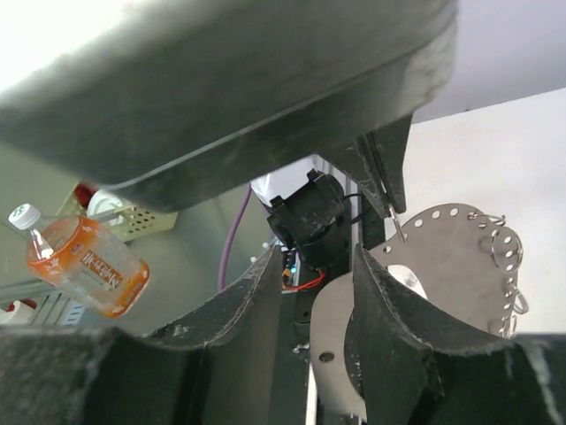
grip width for the orange bottle (inches): 4
the orange bottle depth estimate (inches): 20
the orange bottle long side (inches): 8
